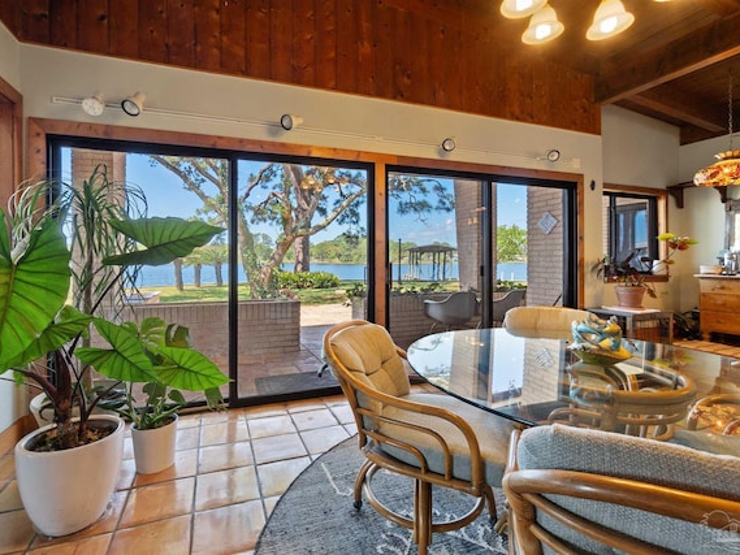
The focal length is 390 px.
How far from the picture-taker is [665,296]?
5.83 m

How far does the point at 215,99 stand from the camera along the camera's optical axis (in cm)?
294

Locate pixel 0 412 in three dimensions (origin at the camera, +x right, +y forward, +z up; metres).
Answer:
(-2.16, 2.20, -0.79)

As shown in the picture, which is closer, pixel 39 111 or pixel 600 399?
pixel 600 399

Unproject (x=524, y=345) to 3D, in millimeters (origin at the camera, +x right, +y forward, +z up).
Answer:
(893, 2294, -393)

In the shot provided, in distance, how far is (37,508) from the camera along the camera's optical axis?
1526 millimetres

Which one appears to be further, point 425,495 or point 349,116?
point 349,116

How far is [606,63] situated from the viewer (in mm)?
4443

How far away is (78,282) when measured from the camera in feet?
5.50

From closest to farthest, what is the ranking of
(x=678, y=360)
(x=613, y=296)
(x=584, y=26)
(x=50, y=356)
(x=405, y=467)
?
(x=405, y=467)
(x=678, y=360)
(x=50, y=356)
(x=584, y=26)
(x=613, y=296)

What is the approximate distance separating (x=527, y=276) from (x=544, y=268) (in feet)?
0.99

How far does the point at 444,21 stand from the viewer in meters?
3.74

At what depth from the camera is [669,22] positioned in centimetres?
373

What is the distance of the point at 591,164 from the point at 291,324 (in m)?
3.80

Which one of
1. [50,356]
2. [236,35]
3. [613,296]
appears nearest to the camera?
[50,356]

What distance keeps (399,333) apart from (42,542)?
2.88 m

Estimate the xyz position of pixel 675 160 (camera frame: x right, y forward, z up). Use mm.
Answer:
(4467, 5882, 1713)

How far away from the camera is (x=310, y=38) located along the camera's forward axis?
324 centimetres

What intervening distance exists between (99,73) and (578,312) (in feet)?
12.1

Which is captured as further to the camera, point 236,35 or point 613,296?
point 613,296

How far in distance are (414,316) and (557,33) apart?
2.51 m

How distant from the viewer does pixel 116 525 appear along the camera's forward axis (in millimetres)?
1665

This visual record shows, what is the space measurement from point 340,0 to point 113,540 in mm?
3987
